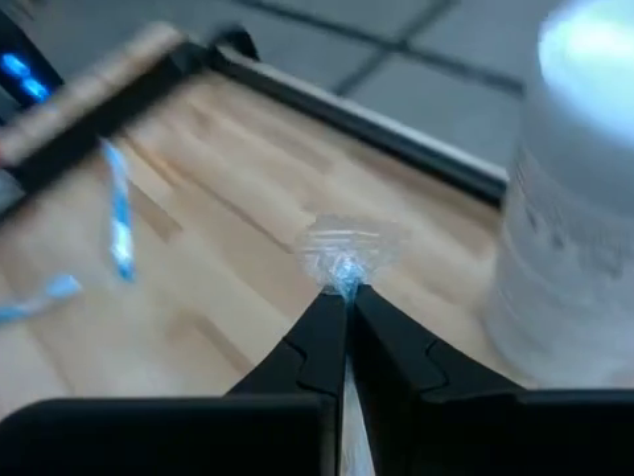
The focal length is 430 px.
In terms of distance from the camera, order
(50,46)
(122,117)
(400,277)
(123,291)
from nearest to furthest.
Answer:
(400,277)
(123,291)
(122,117)
(50,46)

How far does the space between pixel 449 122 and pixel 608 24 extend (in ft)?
5.440

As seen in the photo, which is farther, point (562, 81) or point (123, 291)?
point (123, 291)

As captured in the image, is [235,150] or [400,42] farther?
[400,42]

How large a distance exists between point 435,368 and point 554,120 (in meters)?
0.117

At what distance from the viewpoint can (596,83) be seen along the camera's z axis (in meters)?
0.138

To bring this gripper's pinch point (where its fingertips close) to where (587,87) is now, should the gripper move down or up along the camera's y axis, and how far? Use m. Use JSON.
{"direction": "up", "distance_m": 0.066}

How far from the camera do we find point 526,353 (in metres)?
0.257

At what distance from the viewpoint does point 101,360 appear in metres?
0.369

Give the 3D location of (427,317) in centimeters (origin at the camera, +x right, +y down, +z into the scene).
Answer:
(8.4, 6.1, 32.7)

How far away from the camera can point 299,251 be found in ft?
1.271

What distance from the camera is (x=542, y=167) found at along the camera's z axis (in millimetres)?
158

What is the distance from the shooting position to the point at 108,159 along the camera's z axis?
528mm

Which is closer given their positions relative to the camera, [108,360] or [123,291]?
[108,360]

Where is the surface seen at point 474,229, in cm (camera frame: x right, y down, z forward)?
(13.2, -0.7, 36.0)

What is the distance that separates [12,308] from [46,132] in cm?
26.7

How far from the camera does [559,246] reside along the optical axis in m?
0.170

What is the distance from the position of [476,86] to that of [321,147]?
5.188 feet

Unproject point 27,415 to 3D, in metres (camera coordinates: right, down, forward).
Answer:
(-0.024, 0.015, 0.035)

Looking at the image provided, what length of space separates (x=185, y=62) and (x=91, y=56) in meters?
2.346

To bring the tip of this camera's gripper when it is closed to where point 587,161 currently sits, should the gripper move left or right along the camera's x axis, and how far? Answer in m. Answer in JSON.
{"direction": "right", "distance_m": 0.077}

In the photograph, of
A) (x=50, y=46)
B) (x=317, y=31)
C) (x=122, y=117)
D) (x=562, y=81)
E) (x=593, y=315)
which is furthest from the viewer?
(x=50, y=46)

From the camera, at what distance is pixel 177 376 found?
345 mm

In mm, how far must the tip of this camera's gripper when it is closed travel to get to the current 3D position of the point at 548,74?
109

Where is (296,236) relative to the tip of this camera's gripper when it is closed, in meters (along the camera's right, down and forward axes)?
(-0.029, -0.019, 0.289)

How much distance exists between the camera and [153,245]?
431 millimetres

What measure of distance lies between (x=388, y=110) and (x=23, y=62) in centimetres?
153.4
